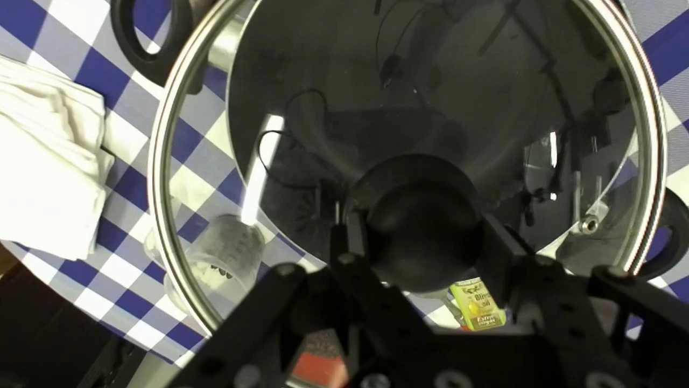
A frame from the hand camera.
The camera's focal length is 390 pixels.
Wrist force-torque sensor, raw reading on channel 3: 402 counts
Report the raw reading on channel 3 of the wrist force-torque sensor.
Channel 3 reads 402 counts.

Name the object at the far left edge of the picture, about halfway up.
A folded white cloth

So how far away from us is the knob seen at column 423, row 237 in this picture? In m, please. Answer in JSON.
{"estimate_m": 0.156}

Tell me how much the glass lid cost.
The photo doesn't show what the lid cost, so I can't tell.

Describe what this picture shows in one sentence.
A black robot gripper is positioned over a pot with a glass lid on a table with a blue and white checkered cloth, with a folded white cloth and a few other items around it.

